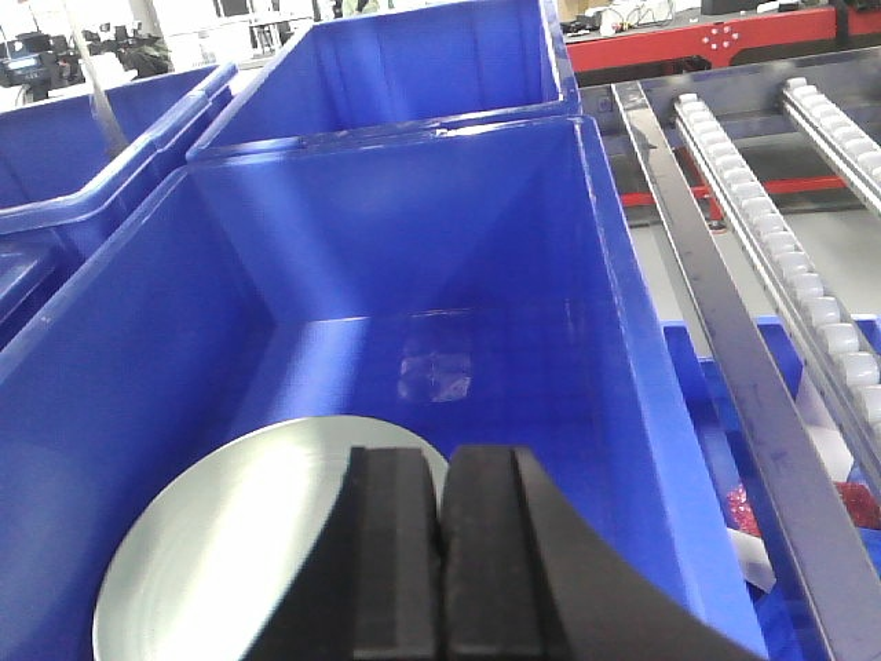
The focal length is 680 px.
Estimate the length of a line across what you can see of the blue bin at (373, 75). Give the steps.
True size ~ 34.0 cm
Edge pixels: (244, 91), (564, 52)
Size in pixels = sqrt((564 - 244)**2 + (91 - 52)**2) = 322 px
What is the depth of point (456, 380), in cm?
55.6
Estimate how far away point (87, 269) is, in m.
0.44
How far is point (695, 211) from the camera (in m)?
0.67
